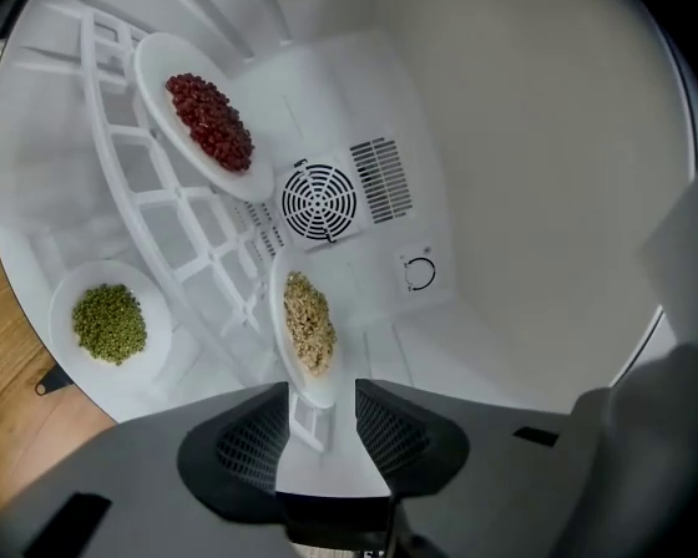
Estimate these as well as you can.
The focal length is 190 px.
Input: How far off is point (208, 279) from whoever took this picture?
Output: I'd say 73 mm.
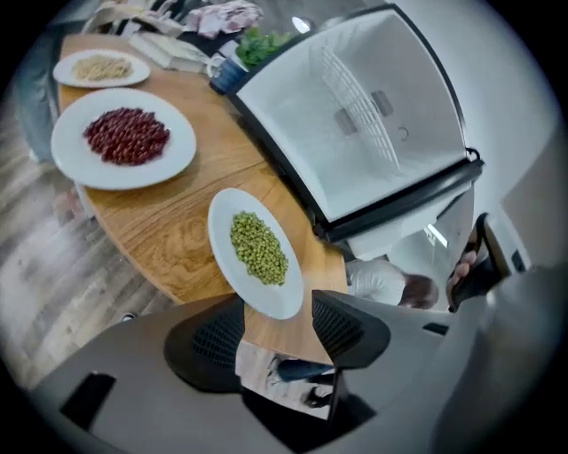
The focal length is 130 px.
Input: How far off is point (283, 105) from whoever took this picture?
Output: I'd say 353 mm.
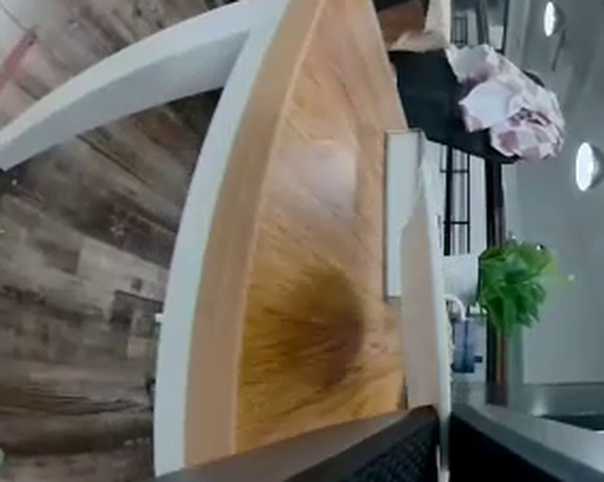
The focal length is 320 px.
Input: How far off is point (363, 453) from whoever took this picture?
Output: I'd say 73 mm.
